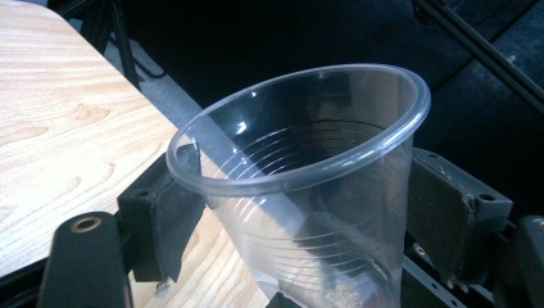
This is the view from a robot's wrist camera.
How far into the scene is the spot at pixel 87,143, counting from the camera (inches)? 10.2
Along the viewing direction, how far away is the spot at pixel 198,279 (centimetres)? 23.6
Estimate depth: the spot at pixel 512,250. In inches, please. 2.5
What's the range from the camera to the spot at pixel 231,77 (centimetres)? 116.1
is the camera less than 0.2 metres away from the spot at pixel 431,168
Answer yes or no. yes
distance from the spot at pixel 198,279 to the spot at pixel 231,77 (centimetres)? 102.3
